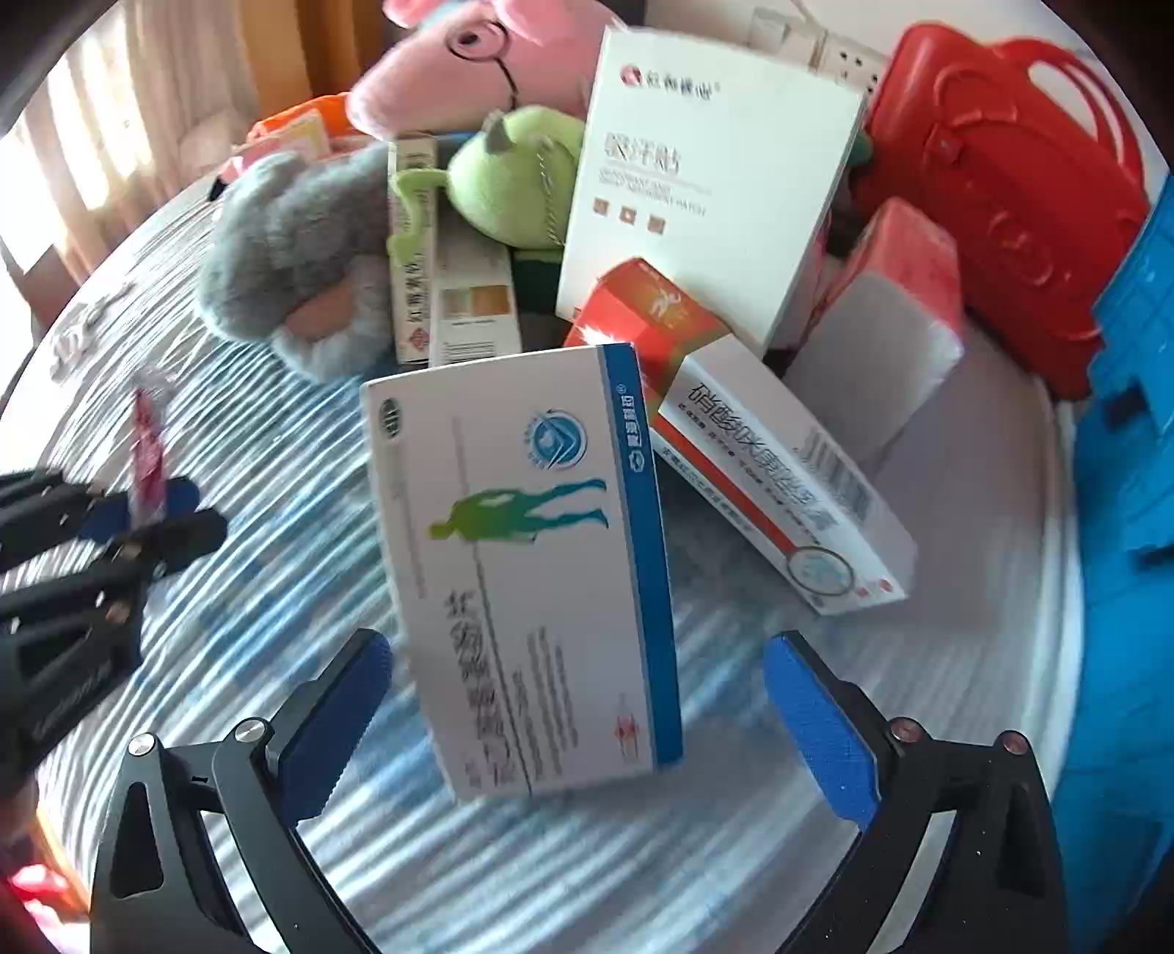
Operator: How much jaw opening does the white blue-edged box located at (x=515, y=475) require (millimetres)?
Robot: Around 61 millimetres, I'd say.
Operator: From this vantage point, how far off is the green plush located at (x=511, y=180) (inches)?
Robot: Estimated at 4.8 inches.
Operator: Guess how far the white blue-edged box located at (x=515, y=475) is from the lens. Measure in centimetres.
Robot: It's about 9.5 centimetres away.
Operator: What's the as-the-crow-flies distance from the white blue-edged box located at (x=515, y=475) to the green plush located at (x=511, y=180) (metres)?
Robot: ~0.103 metres
